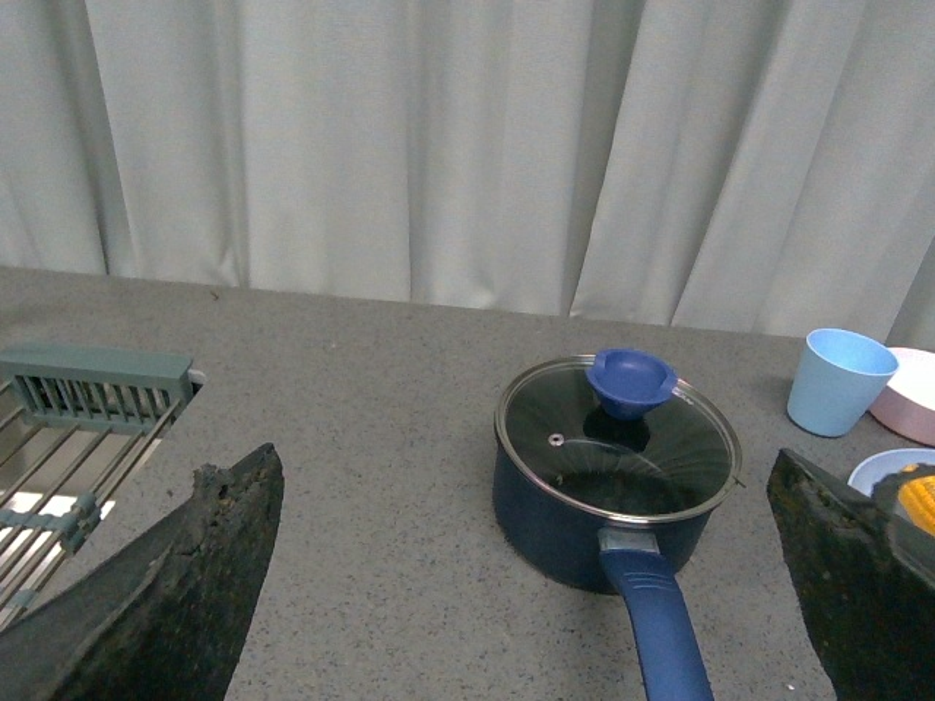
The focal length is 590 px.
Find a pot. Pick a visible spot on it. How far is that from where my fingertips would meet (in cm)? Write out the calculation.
Where the fingertips would meet: at (525, 465), depth: about 10.2 cm
Pot: at (579, 525), depth: about 35.3 cm
Forward = object depth - fingertip depth = 35.3 - 10.2 = 25.1 cm
Right of the fingertips: about 5.8 cm
Down from the fingertips: about 8.2 cm
Distance = sqrt(forward^2 + right^2 + down^2) = sqrt(25.1^2 + 5.8^2 + 8.2^2) = 27.0 cm
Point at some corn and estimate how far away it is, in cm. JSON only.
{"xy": [916, 495], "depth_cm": 43.5}
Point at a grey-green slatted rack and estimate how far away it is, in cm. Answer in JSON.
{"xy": [85, 409], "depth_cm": 61.4}
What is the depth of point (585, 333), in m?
0.685
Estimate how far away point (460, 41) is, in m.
0.562
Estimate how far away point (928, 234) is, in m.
0.622
